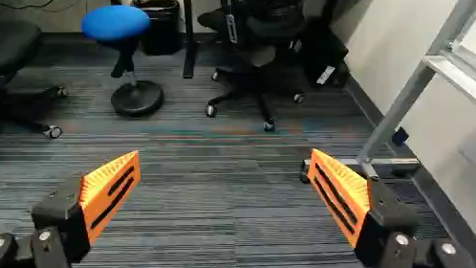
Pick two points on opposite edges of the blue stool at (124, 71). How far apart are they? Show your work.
Physical size ≈ 61.1 cm
Edges: (112, 5), (132, 115)
Size in the image = √((132 − 112)² + (115 − 5)²) = 112 px
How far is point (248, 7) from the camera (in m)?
0.979
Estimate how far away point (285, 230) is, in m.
0.939
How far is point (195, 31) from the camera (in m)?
2.144
